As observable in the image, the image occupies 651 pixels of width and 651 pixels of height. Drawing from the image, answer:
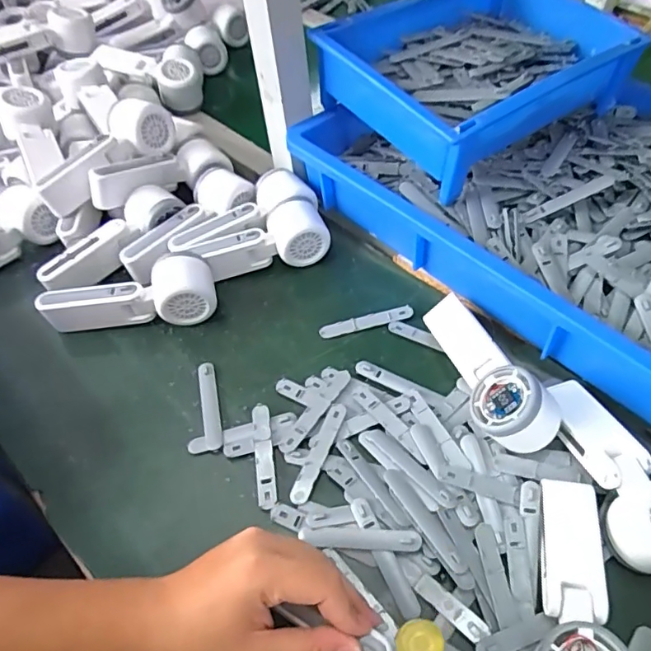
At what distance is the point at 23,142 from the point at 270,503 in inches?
21.20

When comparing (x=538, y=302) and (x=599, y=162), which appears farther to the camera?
(x=599, y=162)

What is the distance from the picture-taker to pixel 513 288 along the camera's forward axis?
1.459 ft

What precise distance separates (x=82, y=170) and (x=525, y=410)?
527 mm

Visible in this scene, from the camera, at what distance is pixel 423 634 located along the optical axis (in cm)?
26.6

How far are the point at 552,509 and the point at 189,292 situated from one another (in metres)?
0.380

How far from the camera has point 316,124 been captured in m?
0.621

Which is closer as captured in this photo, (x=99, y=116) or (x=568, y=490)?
(x=568, y=490)

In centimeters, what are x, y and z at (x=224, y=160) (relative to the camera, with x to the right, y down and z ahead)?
(-12.0, -19.8, 67.3)

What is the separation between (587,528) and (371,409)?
19.9cm

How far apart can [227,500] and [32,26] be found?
0.751m

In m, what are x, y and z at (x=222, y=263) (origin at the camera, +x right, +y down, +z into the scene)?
(-0.109, -0.065, 0.585)

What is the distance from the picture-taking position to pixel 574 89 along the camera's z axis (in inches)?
21.30

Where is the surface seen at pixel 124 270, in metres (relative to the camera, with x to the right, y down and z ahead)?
(-0.222, -0.059, 0.617)

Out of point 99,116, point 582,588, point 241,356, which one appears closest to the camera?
point 582,588

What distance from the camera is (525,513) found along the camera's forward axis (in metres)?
0.395

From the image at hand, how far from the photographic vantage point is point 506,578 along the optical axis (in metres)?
0.371

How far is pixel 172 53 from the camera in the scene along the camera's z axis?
0.856 metres

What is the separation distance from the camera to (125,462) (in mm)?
473

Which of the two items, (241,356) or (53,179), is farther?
(53,179)

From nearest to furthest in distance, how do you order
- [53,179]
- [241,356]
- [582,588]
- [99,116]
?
[582,588] → [241,356] → [53,179] → [99,116]

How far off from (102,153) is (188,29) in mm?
436

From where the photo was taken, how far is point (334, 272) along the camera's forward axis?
603mm
